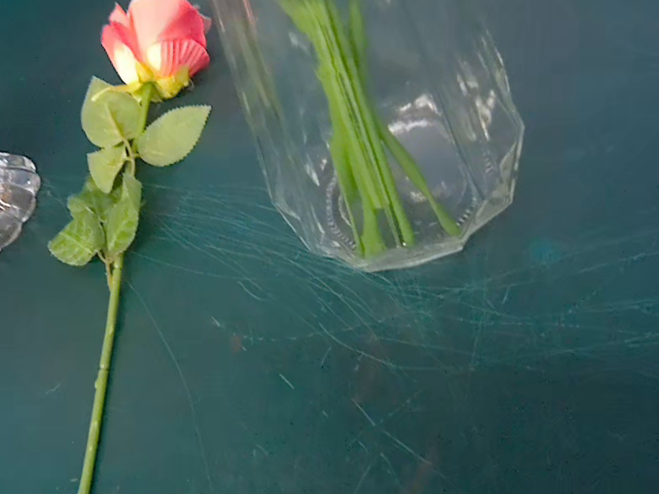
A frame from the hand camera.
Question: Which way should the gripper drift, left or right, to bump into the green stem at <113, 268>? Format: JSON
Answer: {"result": "left"}

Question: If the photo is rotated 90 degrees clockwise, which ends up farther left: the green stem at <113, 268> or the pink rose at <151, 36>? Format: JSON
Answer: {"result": "the green stem"}

